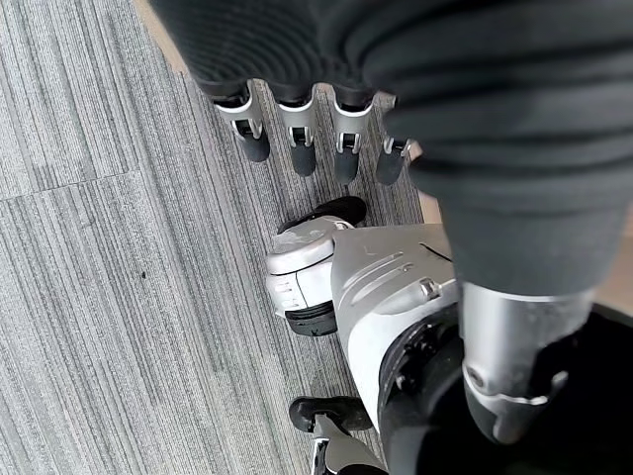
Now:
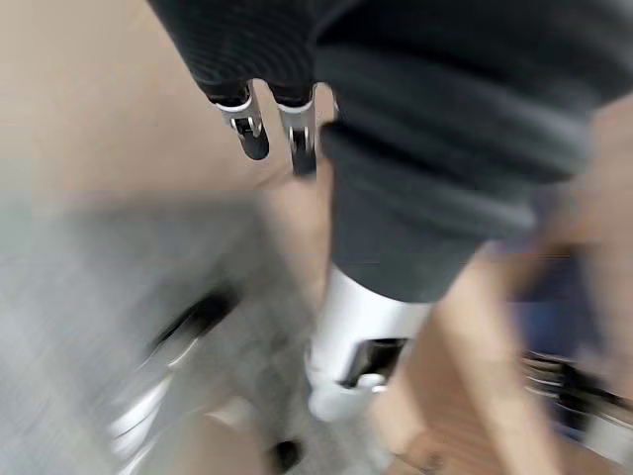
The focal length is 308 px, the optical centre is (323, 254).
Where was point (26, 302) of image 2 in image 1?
[120, 189]
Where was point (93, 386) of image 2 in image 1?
[162, 288]
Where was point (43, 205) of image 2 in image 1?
[150, 94]
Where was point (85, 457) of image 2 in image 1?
[142, 354]
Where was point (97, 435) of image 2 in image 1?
[156, 337]
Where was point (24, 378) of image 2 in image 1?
[105, 262]
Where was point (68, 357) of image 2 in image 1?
[146, 254]
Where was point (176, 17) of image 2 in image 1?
on the gripper
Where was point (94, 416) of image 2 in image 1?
[157, 317]
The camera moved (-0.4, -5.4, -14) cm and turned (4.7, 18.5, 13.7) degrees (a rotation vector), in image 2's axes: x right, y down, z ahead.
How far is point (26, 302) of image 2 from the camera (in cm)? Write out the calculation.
Same point in image 1: (120, 189)
Lens distortion: small
Corrected for the turn = (120, 189) rotated by (-4.7, -18.5, -13.7) degrees = (-77, 278)
Parallax in x = -77 - 26 = -103 px
Pixels from centre = -77 - 323 = -400 px
Depth = (focal length * move right - pixels from centre * move ahead) / parallax = (308 * (-0.4) - (-400) * (-14)) / (-103) = (-123.2 - 5600) / (-103) = -5723.2 / (-103) = 55.6 cm
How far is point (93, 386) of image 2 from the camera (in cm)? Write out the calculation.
Same point in image 1: (162, 288)
Lens distortion: small
Corrected for the turn = (162, 288) rotated by (-4.7, -18.5, -13.7) degrees = (20, 389)
Parallax in x = 20 - 93 = -73 px
Pixels from centre = 20 - 323 = -303 px
Depth = (focal length * move right - pixels from centre * move ahead) / parallax = (308 * (-0.4) - (-303) * (-14)) / (-73) = (-123.2 - 4242) / (-73) = -4365.2 / (-73) = 59.8 cm
